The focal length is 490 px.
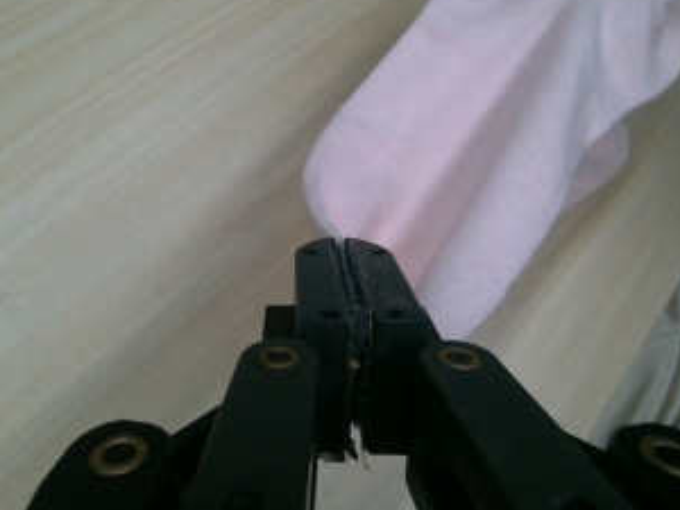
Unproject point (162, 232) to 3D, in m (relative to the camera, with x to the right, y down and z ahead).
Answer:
(-0.064, -0.008, 0.172)

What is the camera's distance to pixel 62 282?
157 mm

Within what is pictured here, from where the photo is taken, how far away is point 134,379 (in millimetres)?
153

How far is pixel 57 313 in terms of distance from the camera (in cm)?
15.3

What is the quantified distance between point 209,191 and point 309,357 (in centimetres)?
12.8

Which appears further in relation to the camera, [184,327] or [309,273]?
[184,327]

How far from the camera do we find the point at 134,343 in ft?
0.513

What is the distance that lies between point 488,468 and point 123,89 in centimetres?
19.0

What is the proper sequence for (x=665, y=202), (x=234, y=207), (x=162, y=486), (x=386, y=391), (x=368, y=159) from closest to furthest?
(x=162, y=486)
(x=386, y=391)
(x=368, y=159)
(x=234, y=207)
(x=665, y=202)

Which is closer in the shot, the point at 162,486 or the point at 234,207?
the point at 162,486

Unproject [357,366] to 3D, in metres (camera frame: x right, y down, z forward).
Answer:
(0.003, 0.018, 0.079)

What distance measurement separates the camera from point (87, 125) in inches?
7.01

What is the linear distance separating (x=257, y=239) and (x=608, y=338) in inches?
5.78

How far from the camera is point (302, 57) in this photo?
217 millimetres

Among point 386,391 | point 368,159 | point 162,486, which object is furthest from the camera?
point 368,159

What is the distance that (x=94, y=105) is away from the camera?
0.182m

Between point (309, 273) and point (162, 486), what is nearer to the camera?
point (162, 486)

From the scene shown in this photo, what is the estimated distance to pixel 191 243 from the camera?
0.173m

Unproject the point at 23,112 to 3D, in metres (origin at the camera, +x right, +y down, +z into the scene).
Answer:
(-0.118, -0.053, 0.173)

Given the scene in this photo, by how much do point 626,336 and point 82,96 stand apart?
0.238 m

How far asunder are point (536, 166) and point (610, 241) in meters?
0.133

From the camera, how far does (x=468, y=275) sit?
0.105 m

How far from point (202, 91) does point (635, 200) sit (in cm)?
20.1
